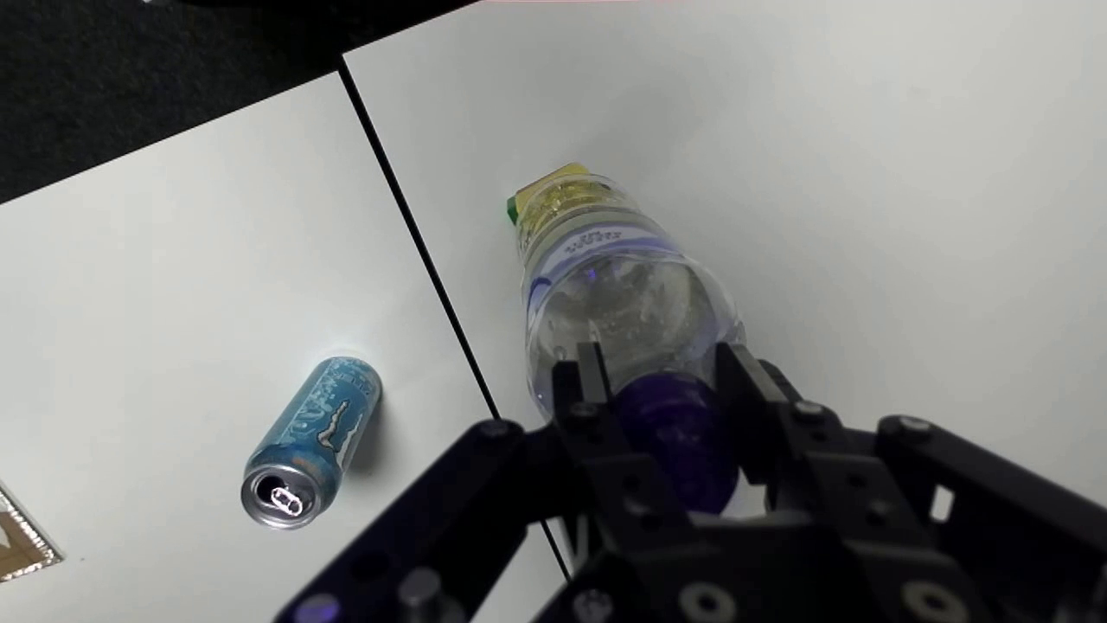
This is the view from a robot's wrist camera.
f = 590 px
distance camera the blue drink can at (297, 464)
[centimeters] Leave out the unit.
40.1

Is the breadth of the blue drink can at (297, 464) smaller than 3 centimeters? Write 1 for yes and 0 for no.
0

